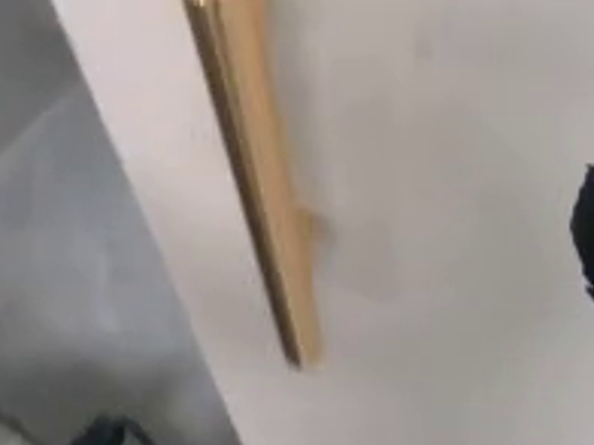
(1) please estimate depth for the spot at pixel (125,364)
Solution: Looking through the camera, the spot at pixel (125,364) is about 87.1 centimeters away.
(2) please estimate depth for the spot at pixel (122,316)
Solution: Looking through the camera, the spot at pixel (122,316) is about 89.4 centimeters away.
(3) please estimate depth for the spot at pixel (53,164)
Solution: Looking through the camera, the spot at pixel (53,164) is about 98.2 centimeters away.
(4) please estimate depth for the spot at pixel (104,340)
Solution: Looking through the camera, the spot at pixel (104,340) is about 88.5 centimeters away.
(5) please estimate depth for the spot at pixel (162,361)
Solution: Looking through the camera, the spot at pixel (162,361) is about 86.8 centimeters away.
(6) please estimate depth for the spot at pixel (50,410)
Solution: Looking through the camera, the spot at pixel (50,410) is about 85.8 centimeters away.
